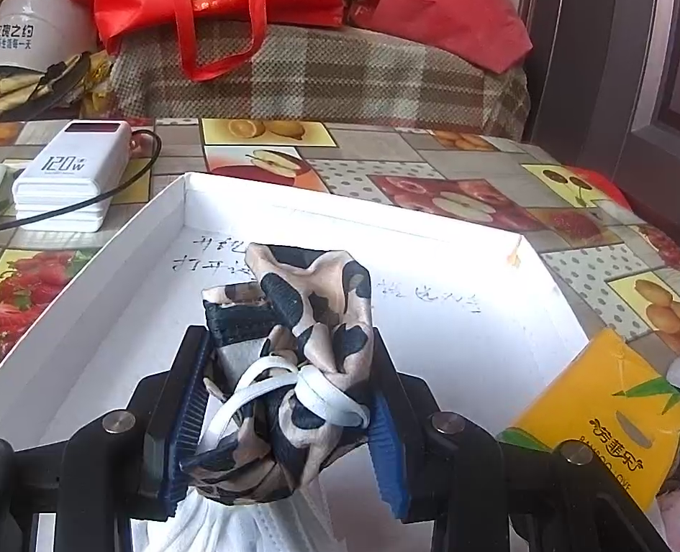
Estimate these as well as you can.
[request] Which of the spot at <147, 494> and the spot at <73, 321> is at the greater distance from the camera?
[reply] the spot at <73, 321>
[request] How far back from the lens is the spot at <582, 323>? In centimeters, please.
[reply] about 29.8 cm
[request] What distance separates the spot at <210, 326> from the camera? In centimeters, please.
[reply] about 11.0 cm
[request] The spot at <570, 466> and the spot at <368, 151>: which of them is farther from the lens?
[reply] the spot at <368, 151>
[request] Compute the depth of the spot at <252, 456> in camera coordinates. In centimeters, please.
[reply] about 9.0 cm
